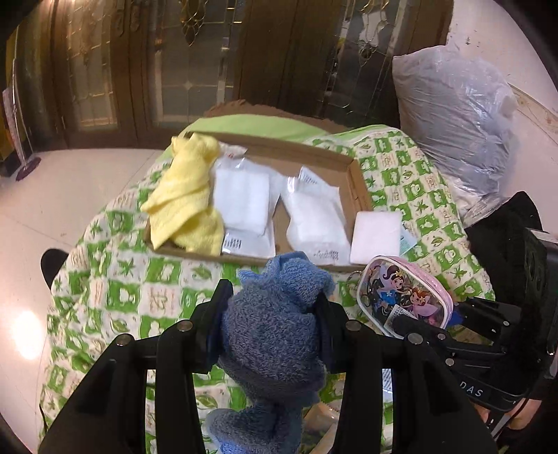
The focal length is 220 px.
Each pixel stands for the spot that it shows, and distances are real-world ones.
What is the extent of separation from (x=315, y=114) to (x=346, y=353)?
1.118m

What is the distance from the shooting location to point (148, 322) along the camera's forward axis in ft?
0.622

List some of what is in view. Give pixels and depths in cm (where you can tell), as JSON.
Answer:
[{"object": "yellow cloth", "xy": [187, 199], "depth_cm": 21.6}, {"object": "blue towel", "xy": [276, 332], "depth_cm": 7.7}, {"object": "white foam block", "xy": [376, 232], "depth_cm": 26.1}, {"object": "pink cartoon pouch", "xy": [406, 297]}, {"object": "green-checked bedspread", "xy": [115, 279], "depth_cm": 20.3}, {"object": "cardboard box", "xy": [361, 185], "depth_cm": 32.8}]

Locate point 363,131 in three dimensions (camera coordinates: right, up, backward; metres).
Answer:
(0.210, 0.219, -0.413)

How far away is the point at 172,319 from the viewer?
197 mm

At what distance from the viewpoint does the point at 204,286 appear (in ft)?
0.747

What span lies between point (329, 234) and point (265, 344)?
0.217 meters

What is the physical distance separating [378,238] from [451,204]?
278mm

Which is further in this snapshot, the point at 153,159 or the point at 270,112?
the point at 153,159

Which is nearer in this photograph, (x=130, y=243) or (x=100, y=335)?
(x=100, y=335)

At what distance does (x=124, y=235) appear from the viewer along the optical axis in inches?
9.45

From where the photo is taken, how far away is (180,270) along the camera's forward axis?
0.763 ft

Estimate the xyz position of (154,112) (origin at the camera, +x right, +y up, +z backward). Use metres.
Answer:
(-0.668, 0.680, -0.983)

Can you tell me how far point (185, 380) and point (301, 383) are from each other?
4.7 centimetres

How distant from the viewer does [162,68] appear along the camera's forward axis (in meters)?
0.792

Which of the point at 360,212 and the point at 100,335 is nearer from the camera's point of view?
the point at 100,335

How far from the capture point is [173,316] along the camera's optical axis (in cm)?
19.9

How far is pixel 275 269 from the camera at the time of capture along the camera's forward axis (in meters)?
0.103
